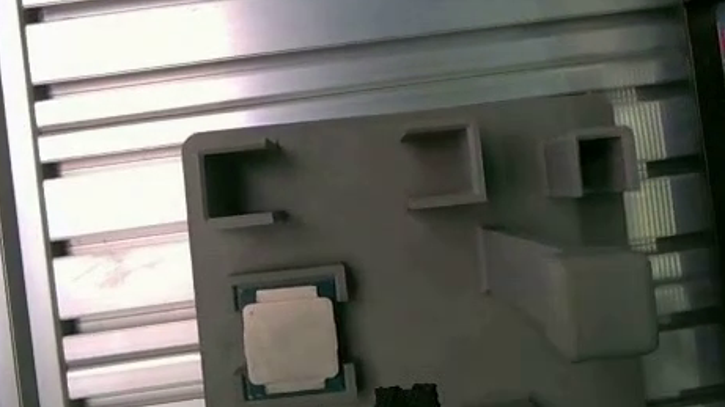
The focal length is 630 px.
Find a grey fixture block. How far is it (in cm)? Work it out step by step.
Position in the image: (587, 161)
Edge pixels: (544, 167), (636, 157)
Size in the image = √((636 − 544)² + (167 − 157)²) = 93 px
Actual size ≈ 4.3 cm
Distance from the camera = focal length × actual size ÷ size in the image = 630 × 4.3 ÷ 93 = 29.1 cm
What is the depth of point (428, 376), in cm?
30.9
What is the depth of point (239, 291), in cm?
29.6
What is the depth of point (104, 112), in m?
0.316
